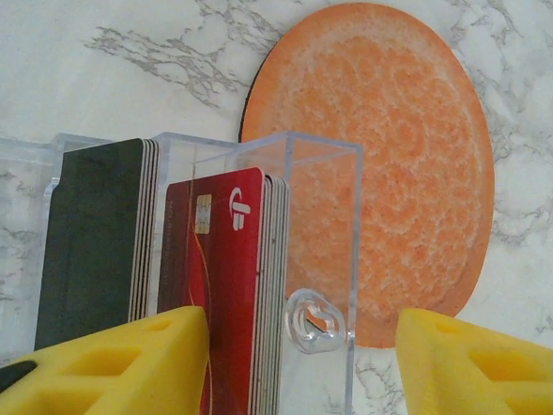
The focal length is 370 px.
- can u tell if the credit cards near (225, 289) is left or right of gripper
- left
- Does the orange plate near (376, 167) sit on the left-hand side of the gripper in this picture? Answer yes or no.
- no
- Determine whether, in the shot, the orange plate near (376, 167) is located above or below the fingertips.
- above
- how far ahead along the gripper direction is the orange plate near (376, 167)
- roughly 144mm
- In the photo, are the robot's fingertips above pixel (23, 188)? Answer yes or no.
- no
